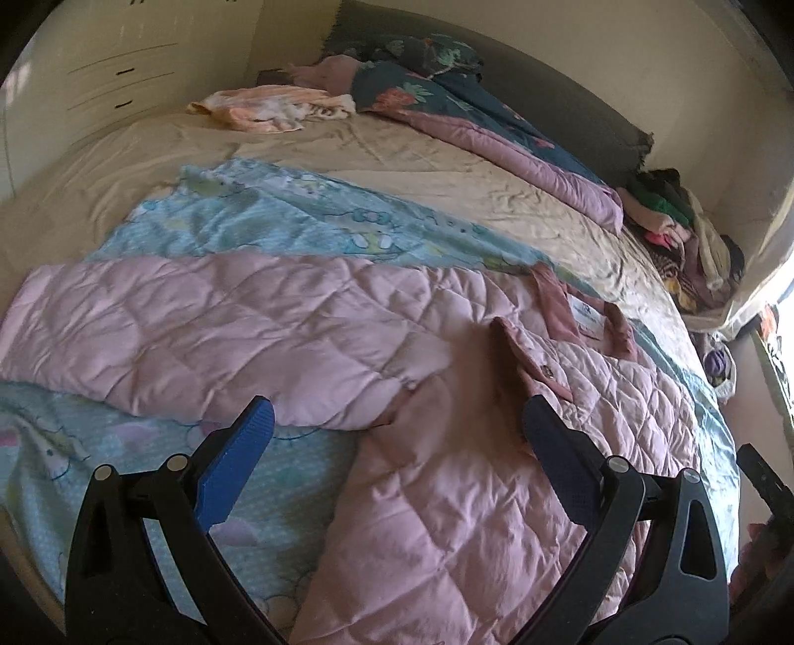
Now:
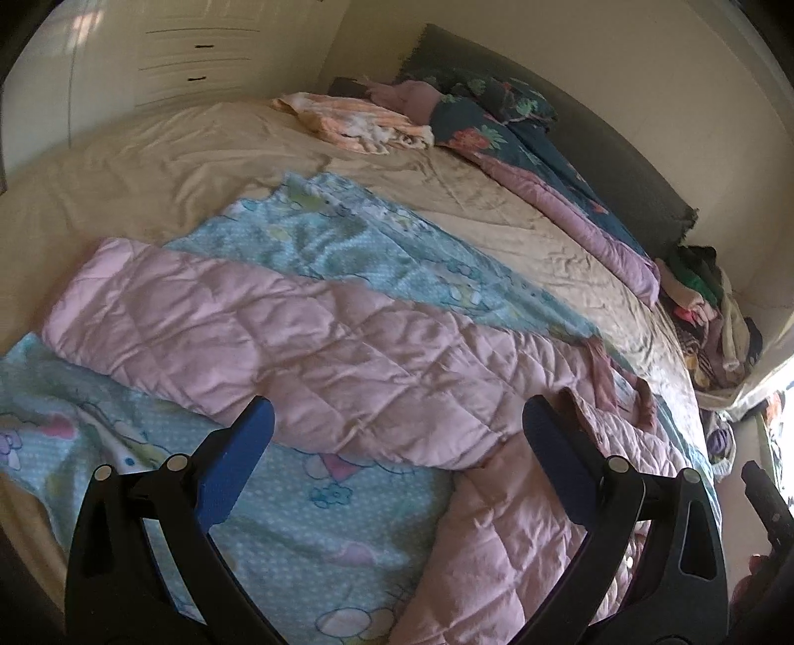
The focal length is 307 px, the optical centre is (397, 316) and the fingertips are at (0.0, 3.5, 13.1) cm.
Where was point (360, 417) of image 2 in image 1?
[219, 378]
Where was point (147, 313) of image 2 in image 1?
[58, 321]
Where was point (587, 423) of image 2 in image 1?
[525, 356]
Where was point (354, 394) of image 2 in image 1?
[212, 355]
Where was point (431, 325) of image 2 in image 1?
[315, 273]
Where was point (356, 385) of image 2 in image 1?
[216, 346]
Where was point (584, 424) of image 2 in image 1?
[522, 358]
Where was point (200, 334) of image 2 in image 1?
[92, 327]
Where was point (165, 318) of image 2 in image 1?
[69, 321]
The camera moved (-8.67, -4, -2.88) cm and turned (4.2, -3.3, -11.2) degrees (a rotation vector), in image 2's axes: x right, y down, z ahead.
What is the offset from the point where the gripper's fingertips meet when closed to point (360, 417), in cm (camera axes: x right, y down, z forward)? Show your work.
Match in image 1: (219, 378)
Lens distortion: too large to triangulate
Depth ≈ 20.5 cm
Right of the camera ≈ -2.6 cm
Down from the camera ≈ 7.1 cm
From the fingertips = (right, down, depth) - fingertips = (-2.6, 7.1, 20.5) - (0.0, 3.5, 13.1) = (-2.6, 3.6, 7.4) cm
Would closing now pinch that exact spot? no
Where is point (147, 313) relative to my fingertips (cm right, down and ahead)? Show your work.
Match in image 1: (58, 321)
Lens distortion: too large to triangulate
Depth ≈ 18.8 cm
Right of the camera ≈ -20.4 cm
Down from the camera ≈ -0.2 cm
From the fingertips = (right, down, depth) - fingertips = (-20.4, -0.2, 18.8) - (0.0, 3.5, 13.1) = (-20.4, -3.7, 5.7) cm
Would closing now pinch that exact spot? no
